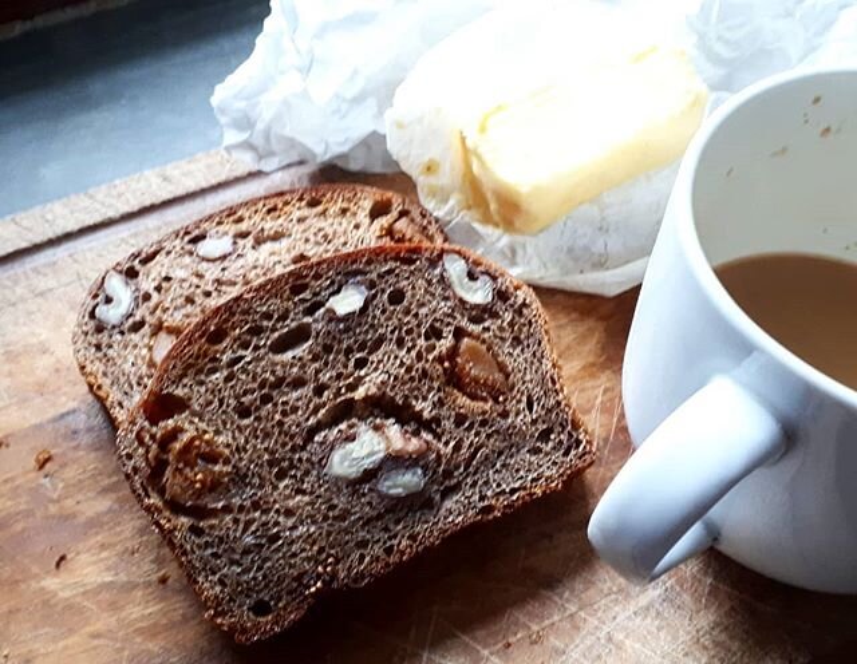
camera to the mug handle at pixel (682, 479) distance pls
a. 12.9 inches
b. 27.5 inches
a.
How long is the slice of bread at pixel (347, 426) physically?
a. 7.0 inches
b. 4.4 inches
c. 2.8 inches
b.
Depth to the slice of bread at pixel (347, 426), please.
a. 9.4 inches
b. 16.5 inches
b.
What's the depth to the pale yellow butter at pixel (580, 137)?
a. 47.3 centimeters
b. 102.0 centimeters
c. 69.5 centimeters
a.
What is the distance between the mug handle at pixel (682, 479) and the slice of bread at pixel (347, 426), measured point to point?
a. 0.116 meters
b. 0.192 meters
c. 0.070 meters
a.
